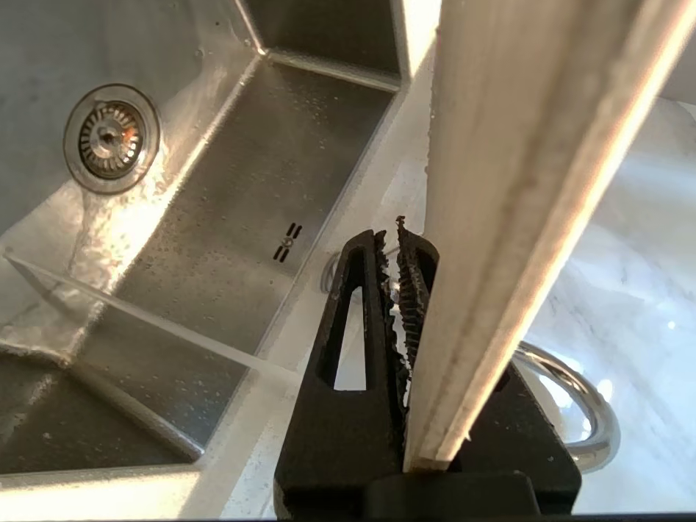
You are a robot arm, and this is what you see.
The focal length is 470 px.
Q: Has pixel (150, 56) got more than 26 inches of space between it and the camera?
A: No.
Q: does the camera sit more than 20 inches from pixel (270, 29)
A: Yes.
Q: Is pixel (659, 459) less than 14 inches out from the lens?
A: No.
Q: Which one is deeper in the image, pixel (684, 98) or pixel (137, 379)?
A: Pixel (684, 98).
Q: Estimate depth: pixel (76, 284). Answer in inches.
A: 19.3 inches.
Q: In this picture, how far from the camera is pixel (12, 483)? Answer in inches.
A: 10.7 inches.
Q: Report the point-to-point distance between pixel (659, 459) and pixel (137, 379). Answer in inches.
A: 22.5 inches.
